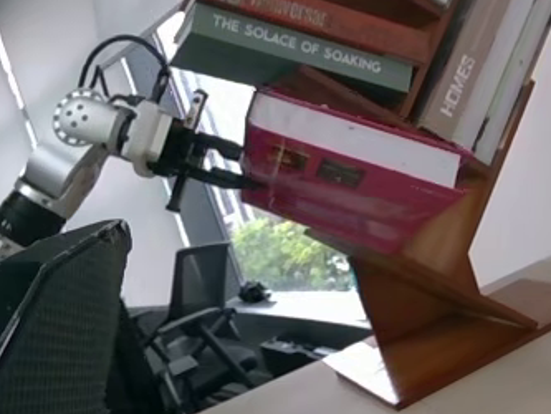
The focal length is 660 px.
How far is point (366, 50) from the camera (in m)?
0.544
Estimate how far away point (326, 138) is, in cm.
49.1
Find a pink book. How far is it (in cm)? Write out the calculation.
Position in the image: (349, 178)
Edge pixels: (245, 147), (446, 207)
Apparent span = sqrt((446 - 245)^2 + (207 - 147)^2) = 210 px
Real span: about 16.6 cm
Distance from the camera = focal length * real span / apparent span = 660 * 16.6 / 210 = 52.2 cm
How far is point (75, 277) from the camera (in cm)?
8.1
